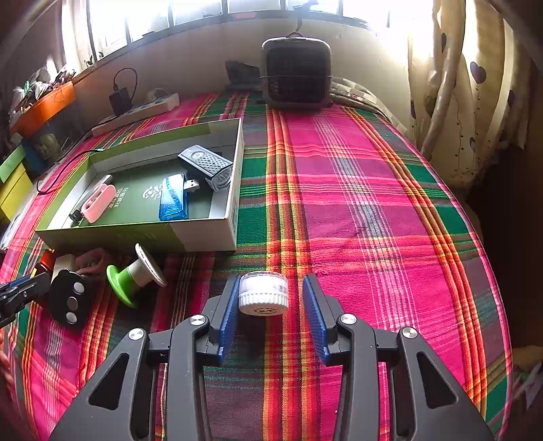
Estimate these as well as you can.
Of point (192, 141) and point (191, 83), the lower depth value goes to point (192, 141).
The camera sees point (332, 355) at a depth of 64 mm.
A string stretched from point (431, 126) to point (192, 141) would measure 451 mm.
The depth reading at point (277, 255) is 142 mm.
